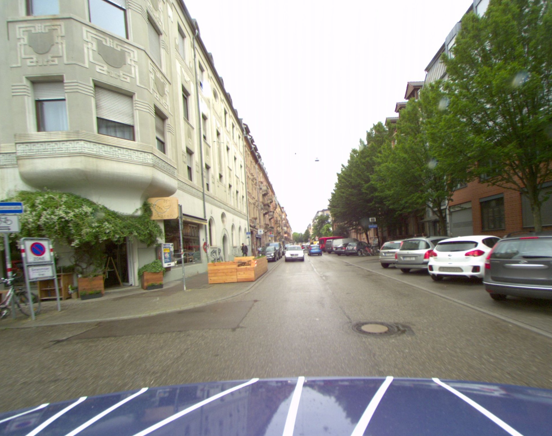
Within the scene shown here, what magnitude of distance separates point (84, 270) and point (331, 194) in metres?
34.9

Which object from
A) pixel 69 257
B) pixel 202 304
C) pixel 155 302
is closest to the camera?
pixel 202 304

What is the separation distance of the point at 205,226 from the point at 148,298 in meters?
8.68

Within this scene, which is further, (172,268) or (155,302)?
(172,268)

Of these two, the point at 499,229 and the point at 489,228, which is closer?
the point at 499,229

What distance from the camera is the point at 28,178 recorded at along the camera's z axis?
9317 mm

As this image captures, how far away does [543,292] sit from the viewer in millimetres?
4115

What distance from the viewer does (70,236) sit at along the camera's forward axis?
28.7ft

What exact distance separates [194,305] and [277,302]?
7.96 feet

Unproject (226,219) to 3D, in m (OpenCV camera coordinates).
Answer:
(-4.12, 0.19, 23.10)

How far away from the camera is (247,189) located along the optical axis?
109 ft

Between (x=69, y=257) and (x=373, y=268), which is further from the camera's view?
(x=373, y=268)

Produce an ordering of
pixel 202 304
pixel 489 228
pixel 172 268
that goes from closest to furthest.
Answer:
pixel 202 304, pixel 172 268, pixel 489 228

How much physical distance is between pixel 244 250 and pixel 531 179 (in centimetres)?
2046

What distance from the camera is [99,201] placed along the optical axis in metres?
9.97

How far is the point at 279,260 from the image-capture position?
26.3 metres

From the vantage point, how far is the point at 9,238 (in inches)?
352

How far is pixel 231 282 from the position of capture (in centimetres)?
1105

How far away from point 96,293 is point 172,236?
39.2ft

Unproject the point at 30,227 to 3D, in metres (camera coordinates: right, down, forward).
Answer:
(-7.07, 0.35, 8.40)

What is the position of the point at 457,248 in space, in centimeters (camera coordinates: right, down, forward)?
(560, 92, 742)

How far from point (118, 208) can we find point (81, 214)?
4.25ft

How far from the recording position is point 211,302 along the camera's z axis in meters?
7.94
